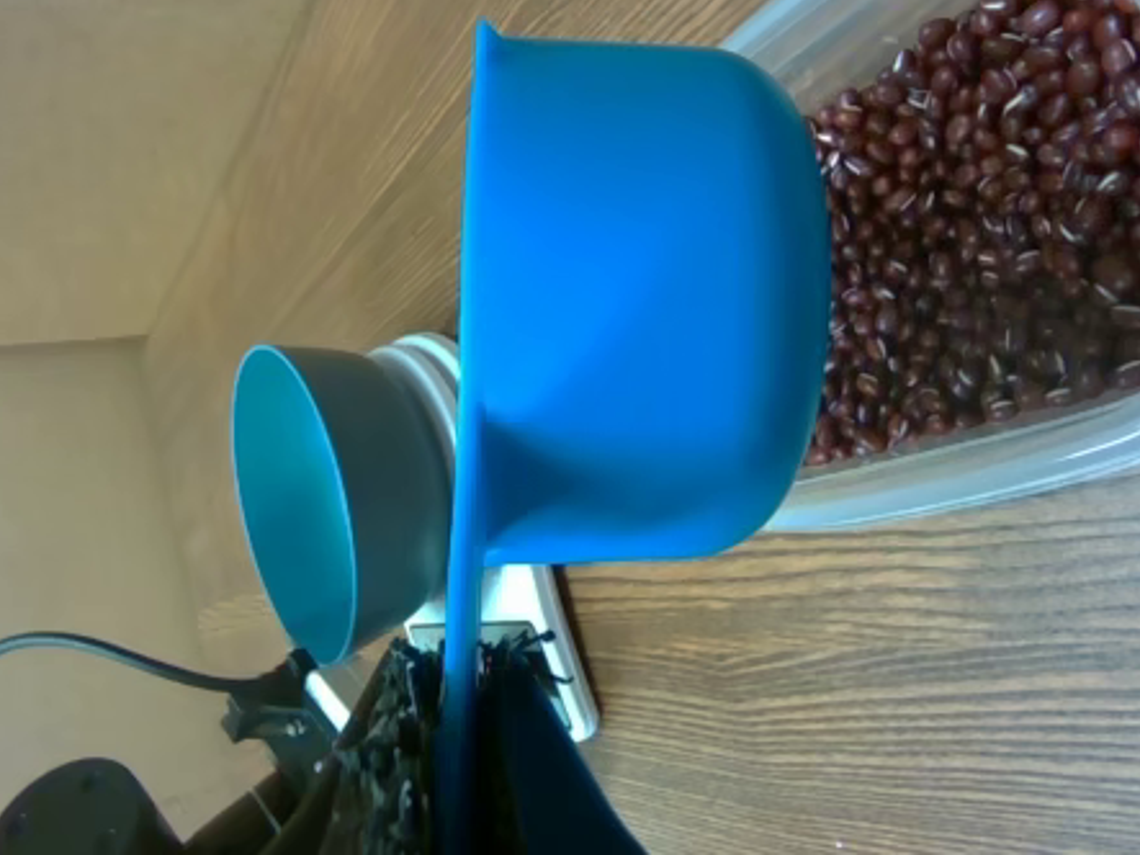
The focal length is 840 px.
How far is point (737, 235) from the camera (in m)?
0.093
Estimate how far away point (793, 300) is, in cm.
9.5
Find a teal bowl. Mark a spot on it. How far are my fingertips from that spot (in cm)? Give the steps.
Where the fingertips would meet: at (476, 694), depth ≈ 9.5 cm
Teal bowl: at (340, 469), depth ≈ 35.6 cm
Ahead = object depth - fingertip depth = 35.6 - 9.5 = 26.1 cm
Right of the fingertips ≈ -5.8 cm
Down from the fingertips ≈ 0.0 cm
Total distance = √(ahead² + right² + down²) = √(26.1² + (-5.8)² + 0.0²) = 26.7 cm
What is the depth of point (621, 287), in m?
0.092
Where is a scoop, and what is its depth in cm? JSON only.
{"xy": [644, 325], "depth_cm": 9.2}
